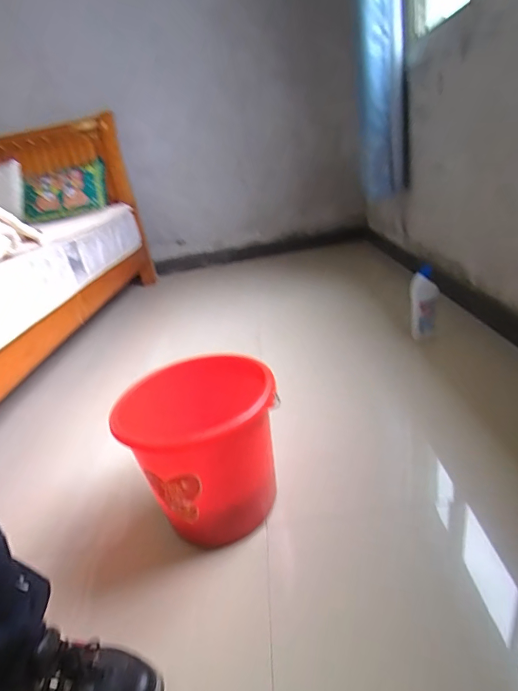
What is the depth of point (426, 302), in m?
1.314
